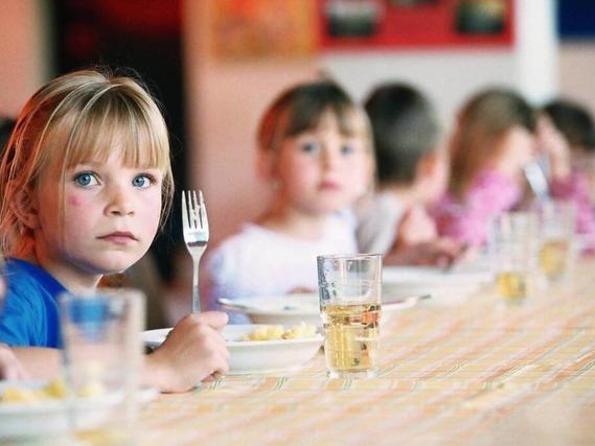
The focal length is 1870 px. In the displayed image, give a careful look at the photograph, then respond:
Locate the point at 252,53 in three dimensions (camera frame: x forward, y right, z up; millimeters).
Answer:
(9983, -240, 906)

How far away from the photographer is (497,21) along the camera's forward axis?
9801mm

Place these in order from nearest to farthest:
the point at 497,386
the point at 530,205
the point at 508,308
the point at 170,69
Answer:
the point at 497,386, the point at 508,308, the point at 530,205, the point at 170,69

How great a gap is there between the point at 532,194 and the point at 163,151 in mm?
4557

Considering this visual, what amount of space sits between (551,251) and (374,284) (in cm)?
245

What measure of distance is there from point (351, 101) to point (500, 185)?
177 cm

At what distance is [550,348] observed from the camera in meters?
2.88

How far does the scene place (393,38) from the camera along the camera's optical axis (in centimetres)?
985

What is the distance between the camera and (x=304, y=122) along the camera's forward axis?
486cm

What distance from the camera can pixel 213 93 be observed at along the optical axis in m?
10.0

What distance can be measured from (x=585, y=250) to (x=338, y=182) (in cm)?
173

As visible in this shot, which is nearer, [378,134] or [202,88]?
[378,134]

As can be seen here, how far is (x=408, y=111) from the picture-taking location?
22.0 ft

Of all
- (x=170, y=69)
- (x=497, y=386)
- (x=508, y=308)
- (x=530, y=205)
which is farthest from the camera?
(x=170, y=69)

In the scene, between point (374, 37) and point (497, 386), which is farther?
point (374, 37)

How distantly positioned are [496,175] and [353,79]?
3.15 meters

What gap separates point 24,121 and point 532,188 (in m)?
4.06

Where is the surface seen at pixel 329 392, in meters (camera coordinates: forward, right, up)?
(2.30, 0.04, -0.21)

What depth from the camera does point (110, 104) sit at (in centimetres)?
274

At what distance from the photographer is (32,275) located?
2796 millimetres

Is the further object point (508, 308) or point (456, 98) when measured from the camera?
point (456, 98)

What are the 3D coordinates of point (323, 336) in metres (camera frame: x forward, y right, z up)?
(2.59, 0.04, -0.16)

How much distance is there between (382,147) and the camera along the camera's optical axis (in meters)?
6.67
